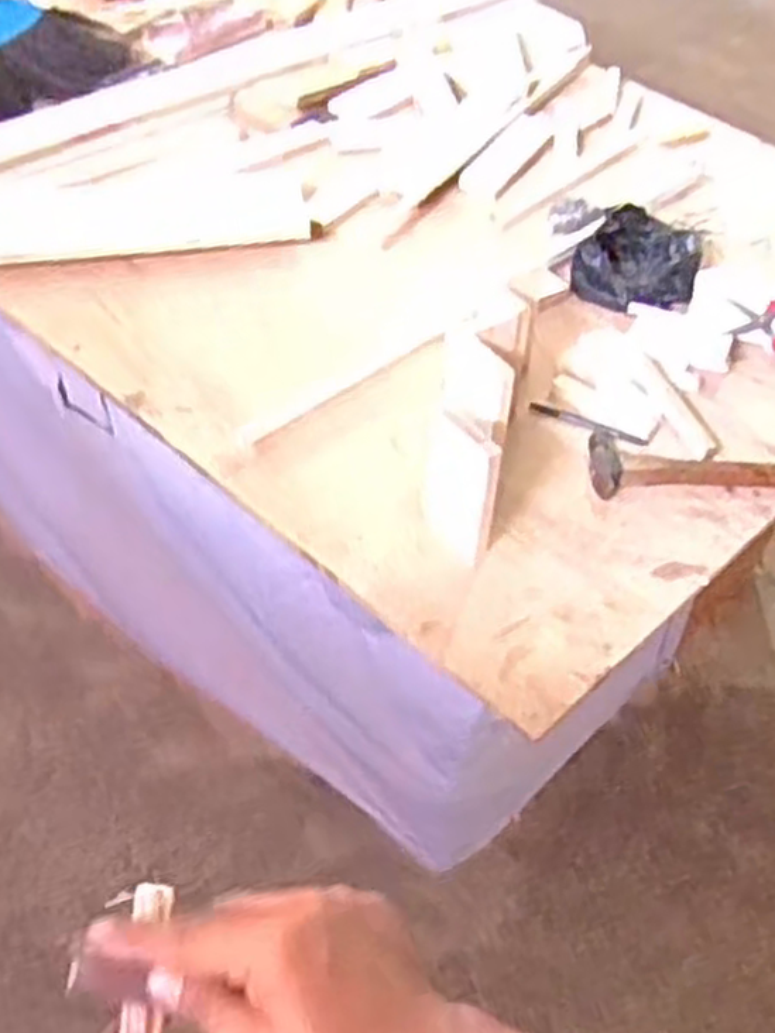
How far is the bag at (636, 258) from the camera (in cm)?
139.4
